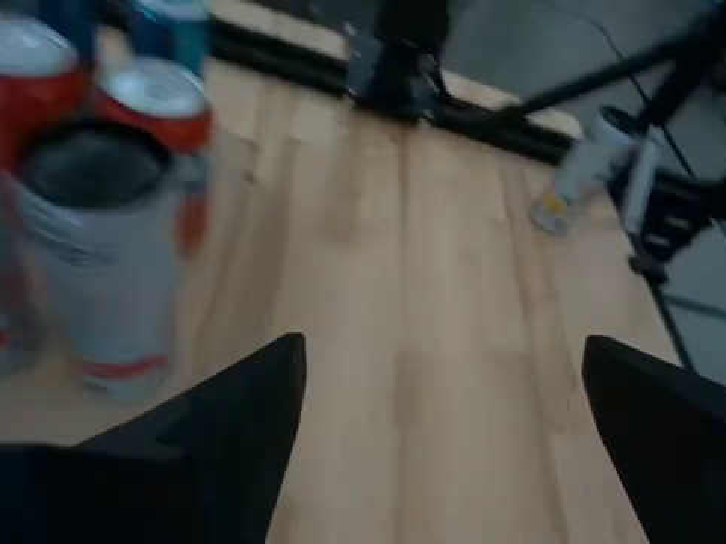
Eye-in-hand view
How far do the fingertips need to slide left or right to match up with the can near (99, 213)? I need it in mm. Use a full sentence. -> The horizontal offset in the image from the tool tip to the can near (99, 213) is 125 millimeters to the left.
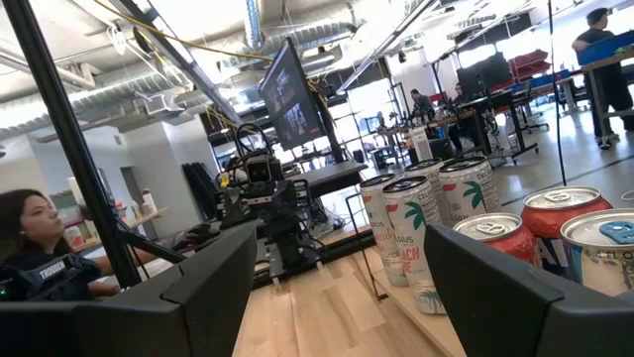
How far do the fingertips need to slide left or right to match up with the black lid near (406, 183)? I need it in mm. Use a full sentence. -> The horizontal offset in the image from the tool tip to the black lid near (406, 183) is 95 millimeters to the right.
